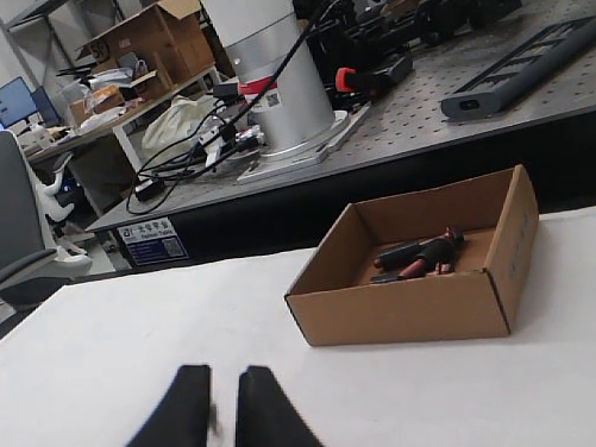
If only the right half of the picture were kept, would the part of the box @ (x=469, y=303) be cropped out?
Answer: no
Laying a cloth over one half of the frame, left or right, which half leaves the part of the white cloth @ (x=471, y=434) uncovered?
Answer: left
